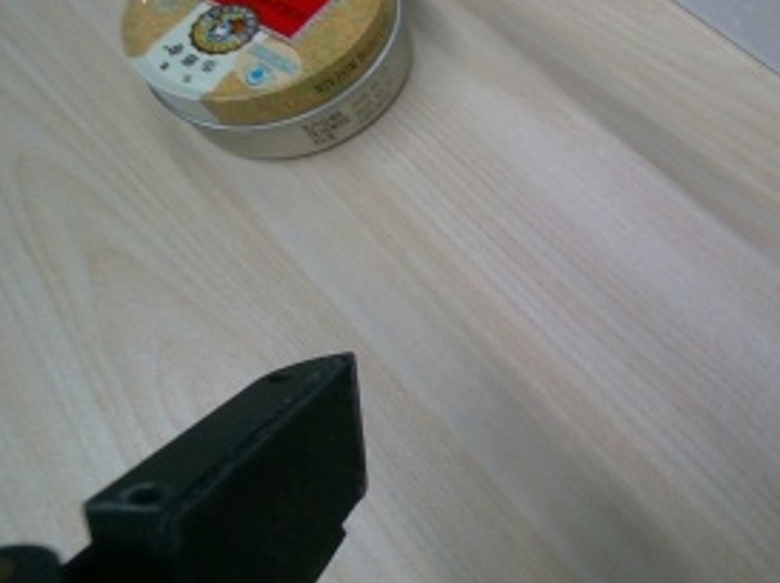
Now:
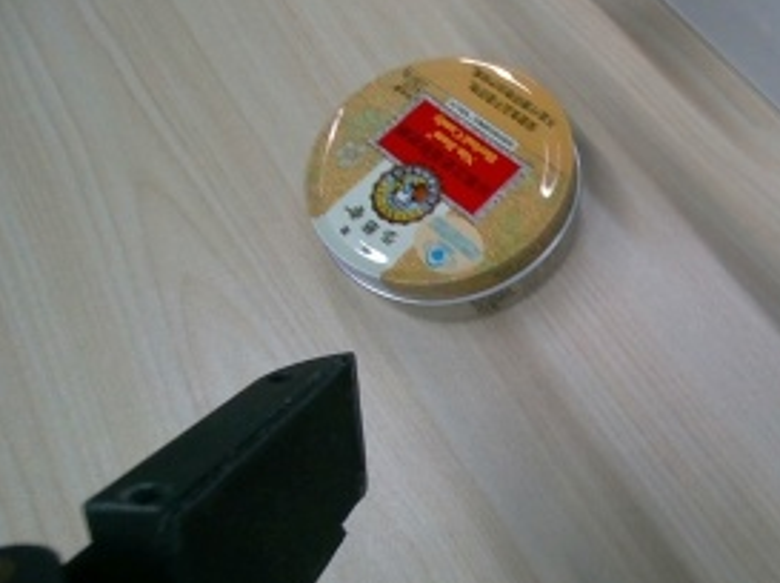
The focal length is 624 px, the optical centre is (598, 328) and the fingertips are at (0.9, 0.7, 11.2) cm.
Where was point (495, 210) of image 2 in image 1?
[312, 31]
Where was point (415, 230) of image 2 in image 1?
[234, 57]
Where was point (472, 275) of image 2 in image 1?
[291, 86]
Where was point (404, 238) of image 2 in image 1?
[223, 65]
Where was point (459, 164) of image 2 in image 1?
out of view
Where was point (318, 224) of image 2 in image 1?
[138, 63]
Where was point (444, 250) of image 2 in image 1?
[263, 69]
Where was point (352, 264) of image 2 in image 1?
[172, 91]
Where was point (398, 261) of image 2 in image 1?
[218, 84]
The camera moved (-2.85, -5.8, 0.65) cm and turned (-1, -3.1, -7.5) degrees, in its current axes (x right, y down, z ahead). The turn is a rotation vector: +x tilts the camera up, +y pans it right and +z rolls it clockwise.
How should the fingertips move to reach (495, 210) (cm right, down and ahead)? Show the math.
Same point in image 1: (312, 31)
Lens distortion: small
With the camera's turn undone = (312, 31) rotated by (1, 3.1, 7.5) degrees = (390, -8)
Parallax in y = -8 − 210 = -218 px
Pixels from centre = -8 − 328 = -336 px
Depth = (focal length × move down − pixels from centre × move ahead) ÷ parallax = (624 × (-5.8) − (-336) × 0.65) ÷ (-218) = (-3619.2 − (-218.4)) ÷ (-218) = -3400.8 ÷ (-218) = 15.6 cm
Right of the camera = (x − centre x) × depth ÷ focal length = (495 − 598) × 15.6 ÷ 624 = -2.6 cm
Down from the camera = (y − centre y) × depth ÷ focal length = (210 − 328) × 15.6 ÷ 624 = -2.9 cm
From the fingertips = (right, down, depth) − fingertips = (-2.6, -2.9, 15.6) − (0.9, 0.7, 11.2) = (-3.5, -3.6, 4.4) cm
Between the fingers? no
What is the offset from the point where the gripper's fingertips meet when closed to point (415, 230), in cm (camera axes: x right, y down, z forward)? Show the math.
Same point in image 1: (234, 57)
Lens distortion: small
With the camera's turn undone = (234, 57) rotated by (1, 3.1, 7.5) degrees = (313, 9)
Parallax in y = 9 − 230 = -221 px
Pixels from centre = 9 − 328 = -319 px
Depth = (focal length × move down − pixels from centre × move ahead) ÷ parallax = (624 × (-5.8) − (-319) × 0.65) ÷ (-221) = (-3619.2 − (-207.35)) ÷ (-221) = -3411.85 ÷ (-221) = 15.4 cm
Right of the camera = (x − centre x) × depth ÷ focal length = (415 − 598) × 15.4 ÷ 624 = -4.5 cm
Down from the camera = (y − centre y) × depth ÷ focal length = (230 − 328) × 15.4 ÷ 624 = -2.4 cm
From the fingertips = (right, down, depth) − fingertips = (-4.5, -2.4, 15.4) − (0.9, 0.7, 11.2) = (-5.4, -3.1, 4.2) cm
Between the fingers? no
